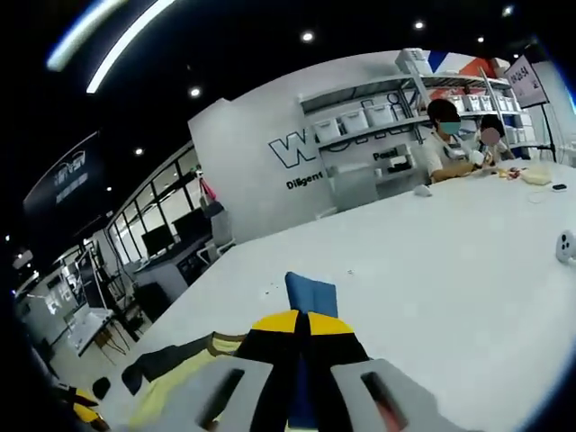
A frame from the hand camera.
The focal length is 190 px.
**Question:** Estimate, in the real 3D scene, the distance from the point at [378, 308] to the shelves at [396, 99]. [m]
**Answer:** about 3.01 metres

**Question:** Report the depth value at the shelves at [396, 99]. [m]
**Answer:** about 2.10 metres

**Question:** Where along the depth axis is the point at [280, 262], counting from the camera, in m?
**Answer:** about 0.68 metres

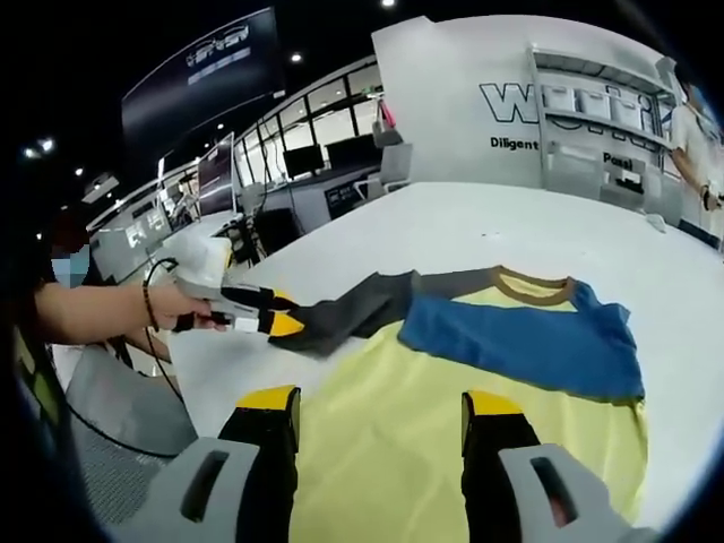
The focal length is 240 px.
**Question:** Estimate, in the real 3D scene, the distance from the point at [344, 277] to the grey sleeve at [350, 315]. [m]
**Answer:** about 0.11 metres

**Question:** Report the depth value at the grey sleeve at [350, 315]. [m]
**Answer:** about 0.33 metres

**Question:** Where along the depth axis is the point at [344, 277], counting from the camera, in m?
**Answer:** about 0.42 metres

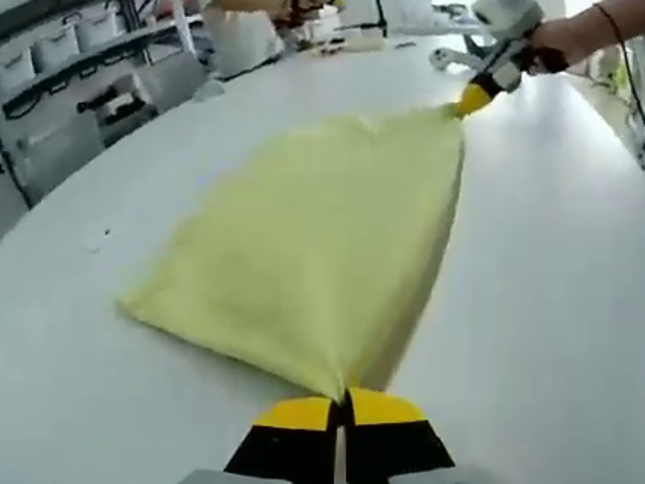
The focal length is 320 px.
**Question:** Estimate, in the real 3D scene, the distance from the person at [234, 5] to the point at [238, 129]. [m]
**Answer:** about 1.01 metres

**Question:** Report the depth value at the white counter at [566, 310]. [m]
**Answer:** about 0.14 metres

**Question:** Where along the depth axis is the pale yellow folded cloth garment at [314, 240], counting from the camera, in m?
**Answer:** about 0.22 metres

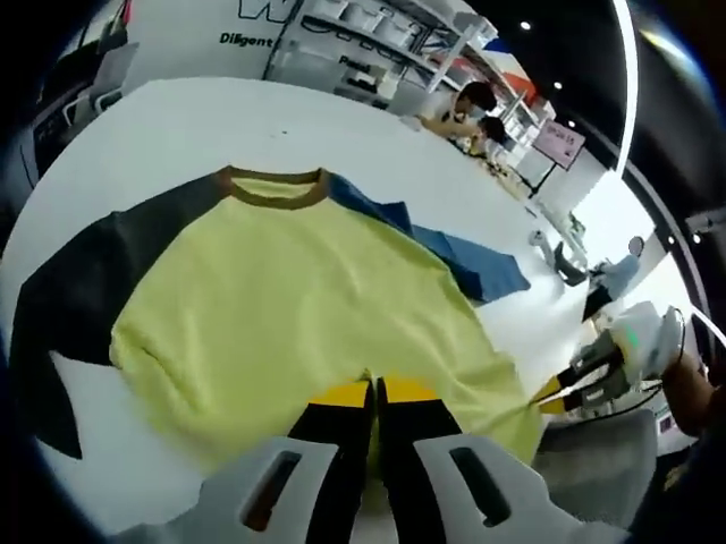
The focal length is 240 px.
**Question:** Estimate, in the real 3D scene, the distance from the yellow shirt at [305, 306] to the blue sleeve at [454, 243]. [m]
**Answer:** about 0.27 metres

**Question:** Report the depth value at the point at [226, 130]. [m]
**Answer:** about 0.29 metres

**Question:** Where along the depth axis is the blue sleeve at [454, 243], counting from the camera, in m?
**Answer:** about 0.36 metres

